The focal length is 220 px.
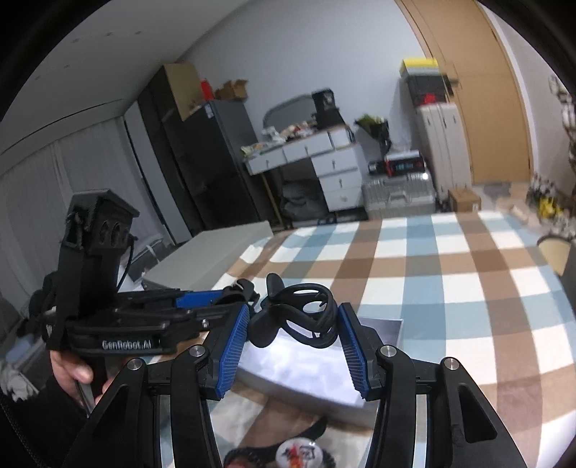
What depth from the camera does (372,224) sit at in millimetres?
542

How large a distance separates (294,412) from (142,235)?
3511 mm

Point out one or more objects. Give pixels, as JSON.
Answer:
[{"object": "box", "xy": [382, 331]}]

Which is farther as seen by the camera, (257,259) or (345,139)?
(345,139)

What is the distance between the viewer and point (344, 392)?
0.491ft

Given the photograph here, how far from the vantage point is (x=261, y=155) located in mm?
1765

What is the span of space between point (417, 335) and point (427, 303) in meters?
0.058

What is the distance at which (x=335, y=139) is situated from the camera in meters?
1.470

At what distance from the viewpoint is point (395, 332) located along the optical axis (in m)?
0.193

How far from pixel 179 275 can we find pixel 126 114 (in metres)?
3.369

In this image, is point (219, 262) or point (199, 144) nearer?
point (219, 262)

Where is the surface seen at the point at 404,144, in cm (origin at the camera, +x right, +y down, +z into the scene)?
(81.4, -78.0, 135.8)

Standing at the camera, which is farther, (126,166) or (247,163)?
(126,166)

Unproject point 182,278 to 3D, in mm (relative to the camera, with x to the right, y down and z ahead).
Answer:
(-295, 76, 533)

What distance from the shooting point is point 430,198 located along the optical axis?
115.2 centimetres

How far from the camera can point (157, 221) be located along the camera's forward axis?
9.696ft

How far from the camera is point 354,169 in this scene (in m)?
1.521

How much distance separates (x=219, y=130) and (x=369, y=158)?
1.381 m
